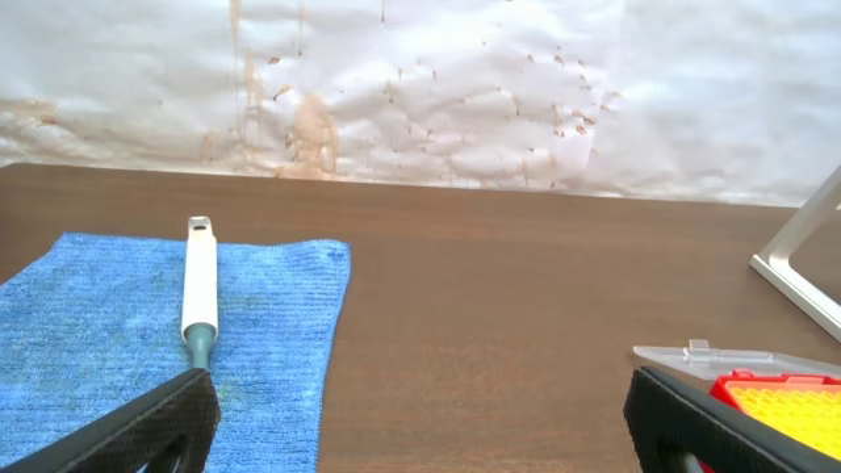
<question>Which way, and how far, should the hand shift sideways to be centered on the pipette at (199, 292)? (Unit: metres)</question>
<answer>0.179 metres left</answer>
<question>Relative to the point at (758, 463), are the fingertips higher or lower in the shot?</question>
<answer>higher</answer>
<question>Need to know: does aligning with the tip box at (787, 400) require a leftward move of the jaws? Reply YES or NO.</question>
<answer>NO</answer>
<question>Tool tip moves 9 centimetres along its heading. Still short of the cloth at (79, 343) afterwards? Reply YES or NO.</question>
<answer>YES</answer>
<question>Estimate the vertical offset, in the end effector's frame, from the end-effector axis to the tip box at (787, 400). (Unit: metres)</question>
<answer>0.126 metres down</answer>
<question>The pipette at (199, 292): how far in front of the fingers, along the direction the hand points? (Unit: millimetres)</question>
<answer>194 millimetres</answer>
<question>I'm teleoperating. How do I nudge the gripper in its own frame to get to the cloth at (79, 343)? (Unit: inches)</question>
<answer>10.2 inches left / 5.4 inches down / 6.3 inches forward</answer>
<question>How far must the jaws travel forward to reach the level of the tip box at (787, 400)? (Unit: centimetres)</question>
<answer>12.7 centimetres</answer>
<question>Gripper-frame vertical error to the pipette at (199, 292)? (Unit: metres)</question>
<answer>0.110 metres down</answer>
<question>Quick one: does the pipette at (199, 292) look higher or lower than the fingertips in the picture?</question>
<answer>higher</answer>
